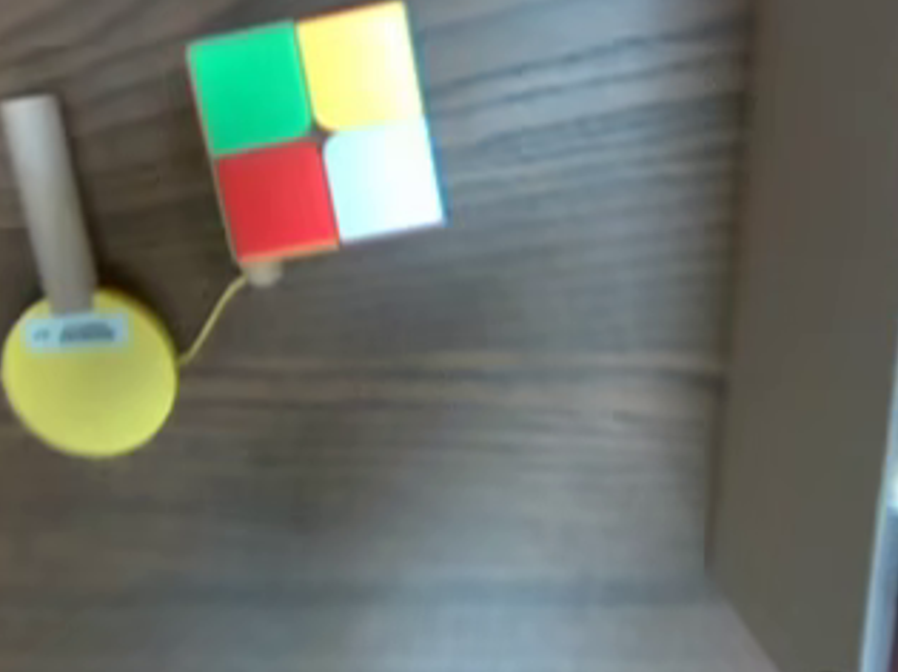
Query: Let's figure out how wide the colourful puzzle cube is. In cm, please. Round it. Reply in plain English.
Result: The colourful puzzle cube: about 5 centimeters.
